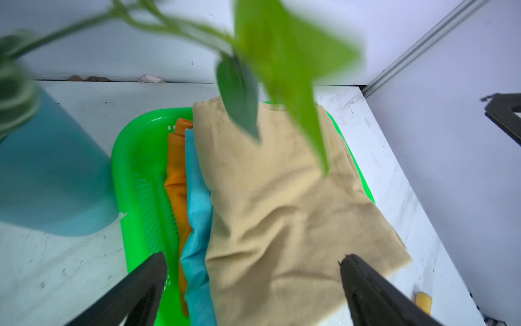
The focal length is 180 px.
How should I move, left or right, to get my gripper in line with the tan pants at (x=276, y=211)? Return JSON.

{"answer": "right"}

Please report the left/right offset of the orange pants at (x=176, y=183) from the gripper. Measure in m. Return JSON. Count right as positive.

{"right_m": -0.126}

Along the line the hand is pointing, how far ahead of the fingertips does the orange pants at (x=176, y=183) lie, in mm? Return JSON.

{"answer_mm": 176}

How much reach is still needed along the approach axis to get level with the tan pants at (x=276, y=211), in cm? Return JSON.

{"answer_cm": 10.8}

